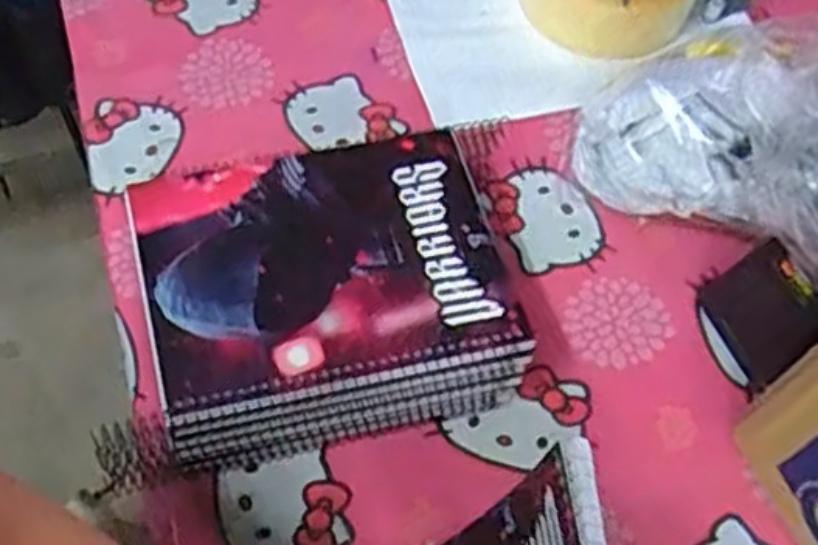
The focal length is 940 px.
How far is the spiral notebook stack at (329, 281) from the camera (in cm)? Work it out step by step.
Edge pixels: (147, 335), (503, 260)
Physical size ≈ 21.5 cm
Size in the image = √((503 - 147)² + (335 - 260)²) = 364 px
Depth = focal length × physical size / size in the image = 940 × 21.5 / 364 = 55.5 cm
